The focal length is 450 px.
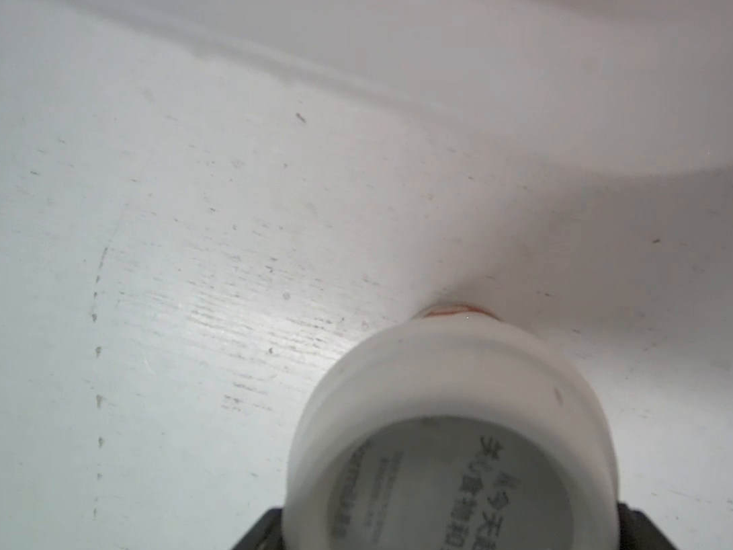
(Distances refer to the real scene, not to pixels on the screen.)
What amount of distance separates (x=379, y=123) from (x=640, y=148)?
83mm

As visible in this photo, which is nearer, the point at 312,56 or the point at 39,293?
the point at 312,56

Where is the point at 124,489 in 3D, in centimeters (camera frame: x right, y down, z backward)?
(-9.1, 7.8, -19.5)

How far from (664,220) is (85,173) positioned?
0.193 metres

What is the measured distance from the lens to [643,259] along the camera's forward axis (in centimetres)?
13.6

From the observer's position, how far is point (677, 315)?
0.137 m

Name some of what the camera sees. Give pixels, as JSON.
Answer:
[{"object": "yogurt cup", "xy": [453, 405]}]

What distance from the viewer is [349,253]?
157mm

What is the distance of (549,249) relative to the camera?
142 mm

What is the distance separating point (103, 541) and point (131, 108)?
15.7cm

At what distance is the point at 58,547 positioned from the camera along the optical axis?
0.207 metres

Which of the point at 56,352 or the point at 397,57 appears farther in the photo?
the point at 56,352

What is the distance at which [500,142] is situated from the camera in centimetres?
13.9

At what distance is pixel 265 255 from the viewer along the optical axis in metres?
0.163

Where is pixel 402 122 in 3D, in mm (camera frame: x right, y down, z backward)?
(13, -45, -145)

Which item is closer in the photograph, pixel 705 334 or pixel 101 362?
pixel 705 334

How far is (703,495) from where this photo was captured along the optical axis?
147 millimetres
